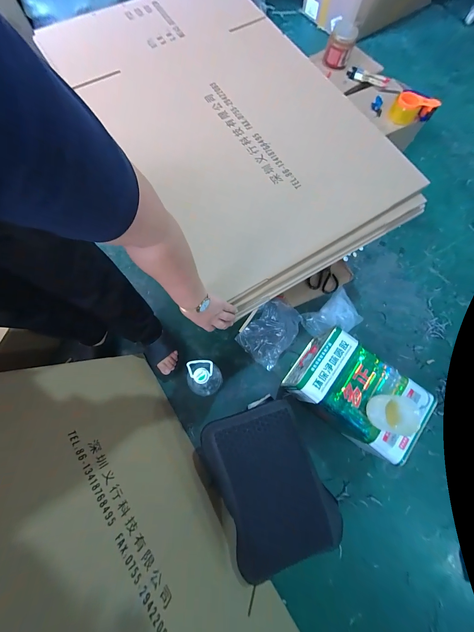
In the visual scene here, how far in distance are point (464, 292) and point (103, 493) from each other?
4.646 ft

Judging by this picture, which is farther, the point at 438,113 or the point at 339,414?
the point at 438,113

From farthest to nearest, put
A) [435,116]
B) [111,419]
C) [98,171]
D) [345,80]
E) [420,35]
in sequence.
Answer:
1. [420,35]
2. [435,116]
3. [345,80]
4. [111,419]
5. [98,171]

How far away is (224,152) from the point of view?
709 millimetres

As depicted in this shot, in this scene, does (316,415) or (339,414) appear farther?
(316,415)

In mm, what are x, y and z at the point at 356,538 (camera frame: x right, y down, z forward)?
(410, 760, 848)

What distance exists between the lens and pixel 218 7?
844mm

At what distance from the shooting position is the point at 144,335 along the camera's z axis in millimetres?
830

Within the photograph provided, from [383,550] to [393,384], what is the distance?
0.58 metres

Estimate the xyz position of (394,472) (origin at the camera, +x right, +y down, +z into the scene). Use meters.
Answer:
(0.554, 0.549, 0.871)

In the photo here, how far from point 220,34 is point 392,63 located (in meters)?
1.23

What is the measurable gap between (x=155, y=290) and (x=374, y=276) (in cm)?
94.1

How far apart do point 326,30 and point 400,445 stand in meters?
2.15

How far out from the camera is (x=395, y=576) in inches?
31.55

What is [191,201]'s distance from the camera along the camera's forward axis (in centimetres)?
68.5

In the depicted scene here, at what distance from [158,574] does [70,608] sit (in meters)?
0.22

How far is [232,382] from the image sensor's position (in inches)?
37.89

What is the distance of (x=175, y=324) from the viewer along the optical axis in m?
1.02

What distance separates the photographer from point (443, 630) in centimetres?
76.7

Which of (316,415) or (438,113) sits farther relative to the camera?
(438,113)

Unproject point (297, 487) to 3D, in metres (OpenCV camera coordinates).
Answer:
(0.159, 0.451, 0.653)

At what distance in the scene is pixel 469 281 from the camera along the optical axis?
40.96 inches

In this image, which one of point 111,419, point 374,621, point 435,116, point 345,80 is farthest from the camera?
point 435,116
